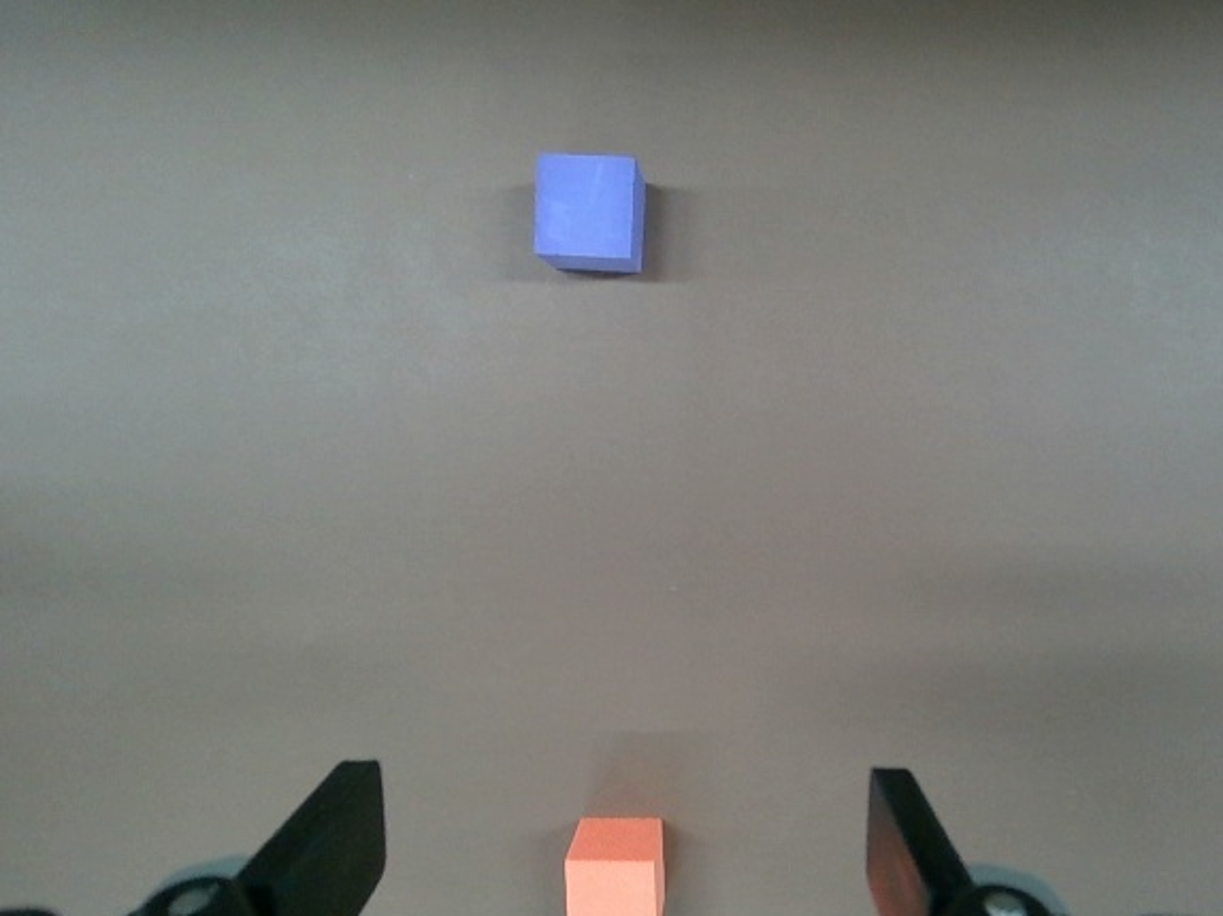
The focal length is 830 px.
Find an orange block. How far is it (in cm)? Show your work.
Position in the image: (612, 868)
Edges: (565, 884), (663, 884)
Size in pixels = 663 - 565 = 98 px
Physical size ≈ 6.6 cm
Distance = focal length · physical size / size in pixels = 830 · 6.6 / 98 = 55.9 cm
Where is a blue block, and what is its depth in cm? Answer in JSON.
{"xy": [589, 192], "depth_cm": 49.3}
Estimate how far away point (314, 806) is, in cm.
13.1
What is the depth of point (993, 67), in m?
0.53
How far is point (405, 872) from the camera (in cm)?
61.3
